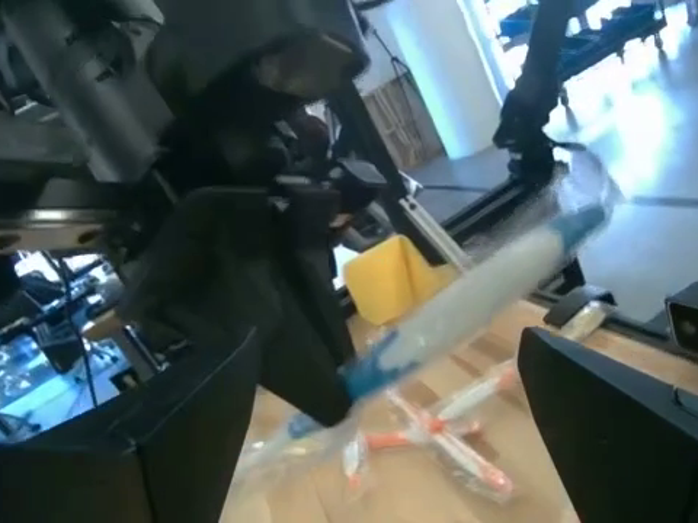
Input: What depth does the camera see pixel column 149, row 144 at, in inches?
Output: 6.0 inches.
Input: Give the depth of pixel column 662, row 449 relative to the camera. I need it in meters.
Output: 0.065 meters.
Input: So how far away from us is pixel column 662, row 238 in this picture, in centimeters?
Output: 198.1 centimeters.
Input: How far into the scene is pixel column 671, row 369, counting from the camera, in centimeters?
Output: 32.2 centimeters.
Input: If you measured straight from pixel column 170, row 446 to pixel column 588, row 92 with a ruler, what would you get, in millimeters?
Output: 4810 millimeters.
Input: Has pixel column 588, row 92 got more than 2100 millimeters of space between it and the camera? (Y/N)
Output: Y.
